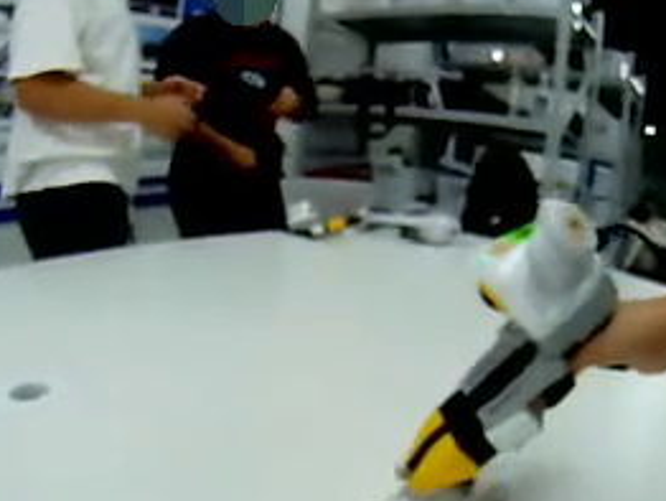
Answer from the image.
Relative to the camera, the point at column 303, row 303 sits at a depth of 78.2 cm.
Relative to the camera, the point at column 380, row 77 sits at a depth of 266.7 cm.
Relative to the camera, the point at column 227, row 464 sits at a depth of 36.3 cm.
